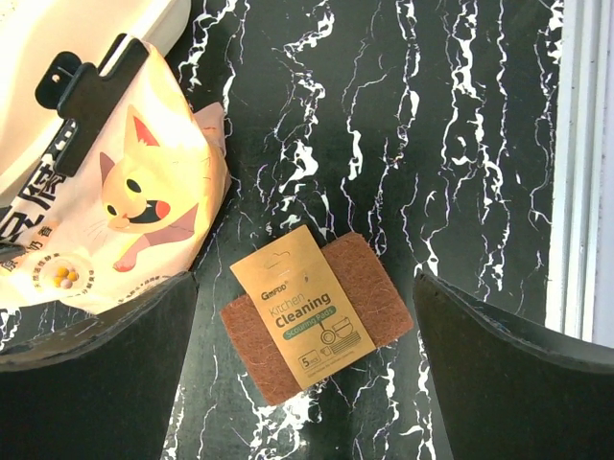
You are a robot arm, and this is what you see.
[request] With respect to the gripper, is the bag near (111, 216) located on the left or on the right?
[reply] Left
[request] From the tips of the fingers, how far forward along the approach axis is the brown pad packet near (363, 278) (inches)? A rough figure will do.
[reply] Approx. 4 in
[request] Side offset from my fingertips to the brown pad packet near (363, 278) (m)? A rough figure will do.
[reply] 0.05 m right
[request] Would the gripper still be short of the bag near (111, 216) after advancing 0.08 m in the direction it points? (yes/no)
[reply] Yes
